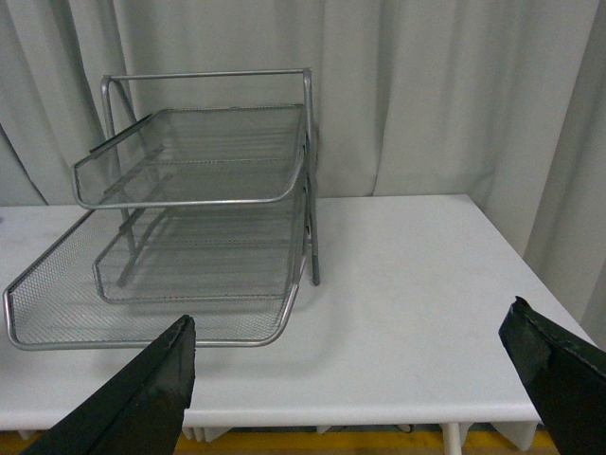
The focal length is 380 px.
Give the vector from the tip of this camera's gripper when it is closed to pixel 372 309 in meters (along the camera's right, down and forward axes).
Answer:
(0.081, 0.077, 0.383)

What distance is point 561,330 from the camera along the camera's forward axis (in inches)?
3.31

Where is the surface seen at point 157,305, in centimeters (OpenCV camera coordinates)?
(-19.0, 9.6, 49.0)

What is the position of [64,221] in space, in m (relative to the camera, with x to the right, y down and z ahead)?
(-0.463, -0.021, 0.725)

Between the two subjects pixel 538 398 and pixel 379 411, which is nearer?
pixel 538 398

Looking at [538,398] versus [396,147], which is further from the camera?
[396,147]

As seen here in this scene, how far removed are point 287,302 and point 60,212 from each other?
650 millimetres

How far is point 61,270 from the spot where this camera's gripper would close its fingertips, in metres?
0.399

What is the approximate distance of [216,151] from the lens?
0.677 m

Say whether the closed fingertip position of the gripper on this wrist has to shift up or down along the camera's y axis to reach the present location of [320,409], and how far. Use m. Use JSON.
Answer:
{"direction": "down", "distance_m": 0.149}

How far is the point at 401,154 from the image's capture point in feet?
2.279

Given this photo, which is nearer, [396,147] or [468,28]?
[468,28]

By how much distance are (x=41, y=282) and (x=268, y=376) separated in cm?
24.7

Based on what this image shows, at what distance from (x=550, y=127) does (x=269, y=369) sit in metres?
0.574

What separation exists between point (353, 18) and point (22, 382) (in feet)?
2.119

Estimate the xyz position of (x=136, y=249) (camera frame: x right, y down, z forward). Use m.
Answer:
(-0.255, 0.027, 0.575)

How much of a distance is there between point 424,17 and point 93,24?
0.506m

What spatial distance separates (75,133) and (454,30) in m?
0.658

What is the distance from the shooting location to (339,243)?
2.034 feet

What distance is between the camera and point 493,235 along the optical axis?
2.055ft

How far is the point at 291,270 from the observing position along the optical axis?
0.359 meters

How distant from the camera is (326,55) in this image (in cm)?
60.7

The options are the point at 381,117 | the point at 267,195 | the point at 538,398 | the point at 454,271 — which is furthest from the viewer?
the point at 381,117

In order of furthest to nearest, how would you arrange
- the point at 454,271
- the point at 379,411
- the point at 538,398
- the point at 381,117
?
the point at 381,117 → the point at 454,271 → the point at 379,411 → the point at 538,398

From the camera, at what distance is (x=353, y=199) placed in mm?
753

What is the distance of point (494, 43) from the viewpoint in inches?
23.50

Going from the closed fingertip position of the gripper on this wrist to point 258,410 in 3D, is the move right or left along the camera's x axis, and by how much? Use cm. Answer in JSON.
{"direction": "left", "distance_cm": 5.2}
